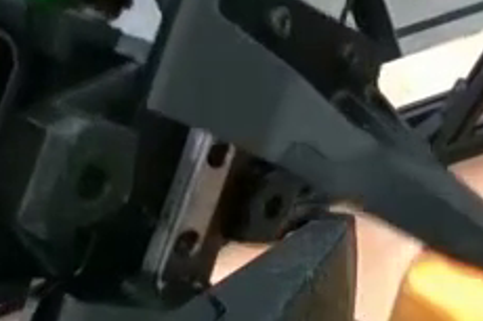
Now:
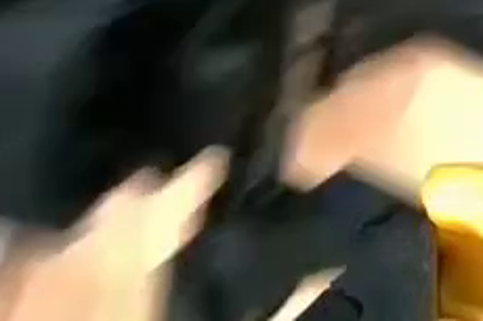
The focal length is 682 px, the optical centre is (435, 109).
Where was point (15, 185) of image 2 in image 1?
moved
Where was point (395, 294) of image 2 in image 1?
on the gripper
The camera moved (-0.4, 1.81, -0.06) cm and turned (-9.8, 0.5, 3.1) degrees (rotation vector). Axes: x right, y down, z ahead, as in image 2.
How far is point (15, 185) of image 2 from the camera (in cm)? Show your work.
In image 1: it moved, so can't triangulate
Estimated depth ≈ 12.0 cm
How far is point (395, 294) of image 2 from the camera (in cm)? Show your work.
In image 1: it moves with the camera, so can't triangulate
Estimated depth ≈ 7.5 cm
